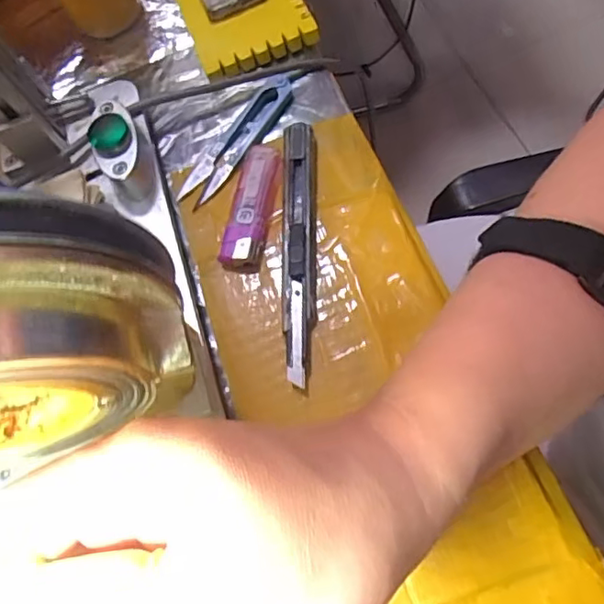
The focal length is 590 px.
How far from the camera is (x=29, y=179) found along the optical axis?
1.152ft

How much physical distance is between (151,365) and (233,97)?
0.851 ft

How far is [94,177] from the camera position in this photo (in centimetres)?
35.6

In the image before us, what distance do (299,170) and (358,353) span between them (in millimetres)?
118

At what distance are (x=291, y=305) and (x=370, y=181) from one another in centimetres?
9.3

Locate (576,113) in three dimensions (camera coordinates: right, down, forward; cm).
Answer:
(65.6, -45.1, 136.9)

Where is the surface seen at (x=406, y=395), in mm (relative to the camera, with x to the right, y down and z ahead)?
(35, 31, 199)

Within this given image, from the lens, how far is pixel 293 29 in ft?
1.257

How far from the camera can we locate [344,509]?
0.161m

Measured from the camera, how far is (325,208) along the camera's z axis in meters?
0.342

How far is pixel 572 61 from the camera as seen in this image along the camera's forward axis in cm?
131.1

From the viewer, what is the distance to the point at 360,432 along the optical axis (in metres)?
0.182

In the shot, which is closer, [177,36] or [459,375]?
[459,375]

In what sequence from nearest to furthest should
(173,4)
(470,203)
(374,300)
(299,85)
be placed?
1. (374,300)
2. (299,85)
3. (173,4)
4. (470,203)

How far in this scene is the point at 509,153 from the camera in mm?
1398

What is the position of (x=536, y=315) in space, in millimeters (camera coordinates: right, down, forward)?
(84, 4, 212)

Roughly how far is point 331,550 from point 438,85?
127.6 centimetres

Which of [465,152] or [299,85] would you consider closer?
[299,85]

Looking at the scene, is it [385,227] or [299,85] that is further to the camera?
[299,85]

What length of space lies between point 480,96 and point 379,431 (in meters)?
1.289

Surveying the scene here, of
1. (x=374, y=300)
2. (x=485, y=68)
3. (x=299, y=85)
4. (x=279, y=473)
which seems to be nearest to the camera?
(x=279, y=473)

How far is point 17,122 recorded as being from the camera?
1.080 ft

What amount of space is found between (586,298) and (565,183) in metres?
0.066
